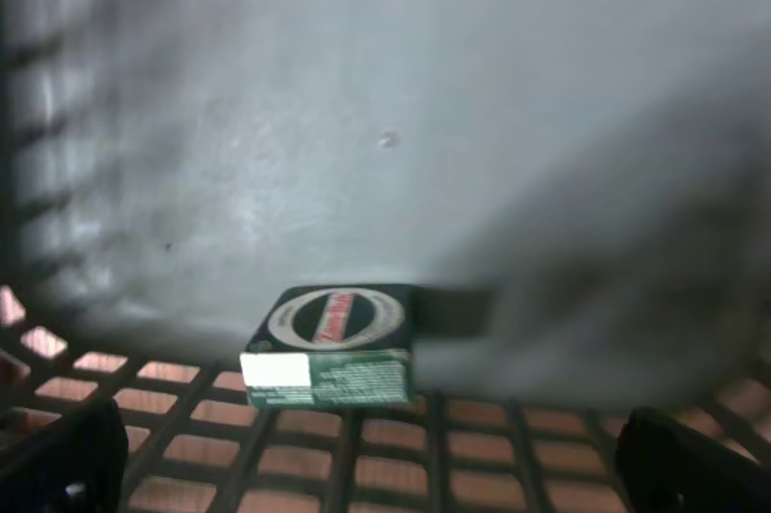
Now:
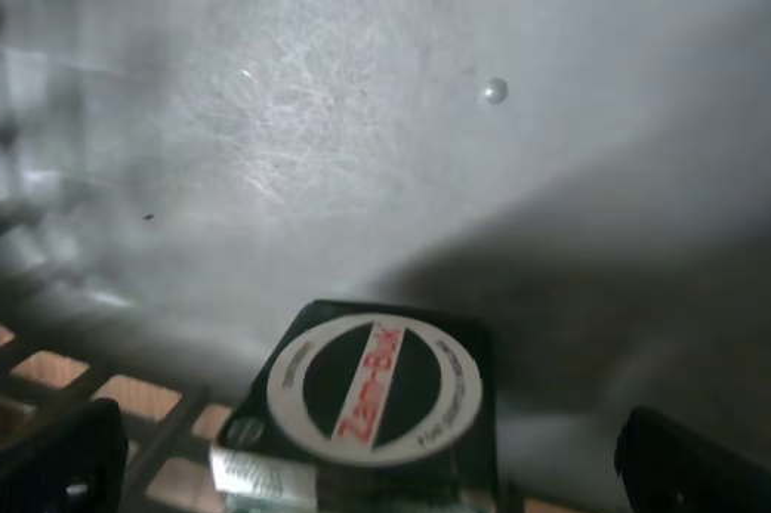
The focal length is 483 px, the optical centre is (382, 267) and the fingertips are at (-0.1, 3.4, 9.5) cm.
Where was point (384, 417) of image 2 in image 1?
[342, 326]
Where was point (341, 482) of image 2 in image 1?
[322, 358]
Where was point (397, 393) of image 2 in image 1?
[350, 320]
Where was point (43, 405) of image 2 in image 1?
[101, 383]
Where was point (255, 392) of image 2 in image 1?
[261, 331]
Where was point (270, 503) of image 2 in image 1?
[279, 388]
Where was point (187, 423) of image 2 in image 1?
[208, 382]
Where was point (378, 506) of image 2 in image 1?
[343, 365]
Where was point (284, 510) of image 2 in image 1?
[289, 385]
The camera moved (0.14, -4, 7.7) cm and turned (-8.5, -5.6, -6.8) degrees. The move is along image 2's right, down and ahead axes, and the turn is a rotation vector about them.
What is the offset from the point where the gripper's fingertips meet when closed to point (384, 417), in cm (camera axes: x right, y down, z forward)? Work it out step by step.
Same point in image 1: (342, 326)
Lens distortion: small
With the camera's turn undone = (342, 326) rotated by (8.5, 5.6, 6.8) degrees = (387, 252)
Disparity in y = 252 - 417 = -165 px
Pixels from centre = 252 - 267 = -15 px
Depth = (focal length * move down - pixels from centre * move ahead) / disparity = (483 * (-4) - (-15) * 7.7) / (-165) = (-1932 - (-115.5)) / (-165) = -1816.5 / (-165) = 11.0 cm
Right of the camera = (x - centre x) * depth / focal length = (384 - 382) * 11.0 / 483 = 0.0 cm
Down from the camera = (y - centre y) * depth / focal length = (417 - 267) * 11.0 / 483 = 3.4 cm
From the fingertips = (right, down, depth) - fingertips = (0.0, 3.4, 11.0) - (-0.1, 3.4, 9.5) = (0.1, 0.0, 1.5) cm
Between the fingers? maybe
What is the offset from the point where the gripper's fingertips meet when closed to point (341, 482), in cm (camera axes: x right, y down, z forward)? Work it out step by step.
Same point in image 1: (322, 358)
Lens distortion: small
With the camera's turn undone = (322, 358) rotated by (8.5, 5.6, 6.8) degrees = (364, 280)
Disparity in y = 280 - 482 = -202 px
Pixels from centre = 280 - 267 = 13 px
Depth = (focal length * move down - pixels from centre * move ahead) / disparity = (483 * (-4) - 13 * 7.7) / (-202) = (-1932 - 100.1) / (-202) = -2032.1 / (-202) = 10.1 cm
Right of the camera = (x - centre x) * depth / focal length = (341 - 382) * 10.1 / 483 = -0.9 cm
Down from the camera = (y - centre y) * depth / focal length = (482 - 267) * 10.1 / 483 = 4.5 cm
From the fingertips = (right, down, depth) - fingertips = (-0.9, 4.5, 10.1) - (-0.1, 3.4, 9.5) = (-0.8, 1.1, 0.6) cm
Between the fingers? maybe
